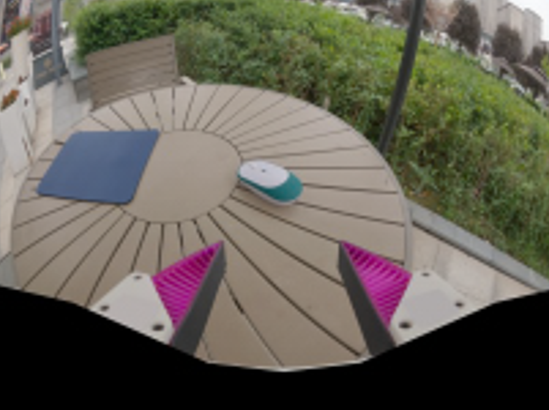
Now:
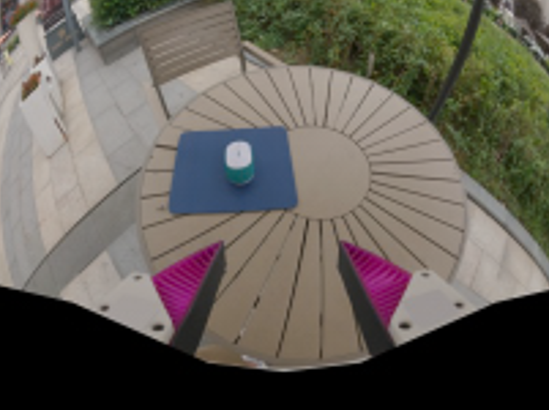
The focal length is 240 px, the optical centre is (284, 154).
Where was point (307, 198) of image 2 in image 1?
[145, 196]
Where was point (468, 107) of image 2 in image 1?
[435, 142]
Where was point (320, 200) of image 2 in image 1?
[158, 201]
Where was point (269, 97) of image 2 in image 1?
[161, 107]
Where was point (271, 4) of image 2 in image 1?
[233, 53]
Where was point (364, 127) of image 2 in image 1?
[254, 131]
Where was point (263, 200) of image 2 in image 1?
[101, 193]
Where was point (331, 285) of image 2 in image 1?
hidden
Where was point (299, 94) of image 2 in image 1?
[193, 104]
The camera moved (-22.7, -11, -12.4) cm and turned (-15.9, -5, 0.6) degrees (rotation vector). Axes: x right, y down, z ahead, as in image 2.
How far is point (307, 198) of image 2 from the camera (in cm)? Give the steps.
Match in image 1: (145, 196)
Lens distortion: too large to triangulate
Depth by eye ≈ 46.2 cm
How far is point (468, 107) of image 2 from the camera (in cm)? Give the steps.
Match in image 1: (435, 142)
Lens distortion: too large to triangulate
Depth by eye ≈ 132.1 cm
